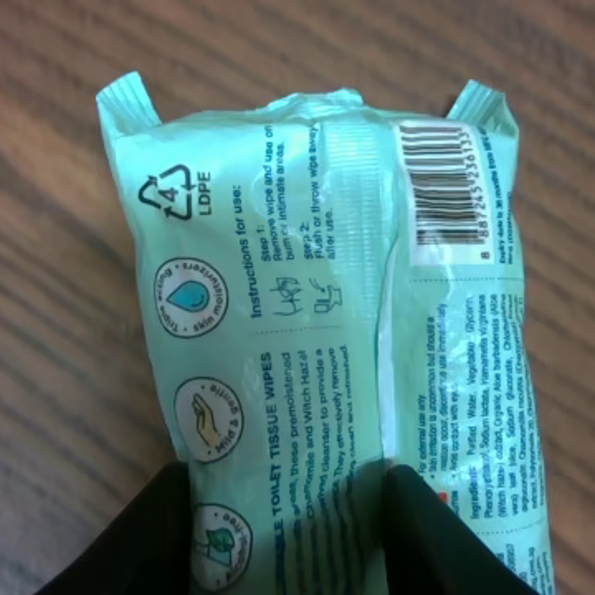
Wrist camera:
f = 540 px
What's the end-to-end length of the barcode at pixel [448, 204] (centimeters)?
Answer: 2.6 centimeters
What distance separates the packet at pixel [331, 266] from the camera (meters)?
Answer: 0.088 meters
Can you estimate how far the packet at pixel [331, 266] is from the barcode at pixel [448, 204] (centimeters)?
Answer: 2.5 centimeters
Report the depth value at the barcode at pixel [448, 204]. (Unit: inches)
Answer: 3.7 inches
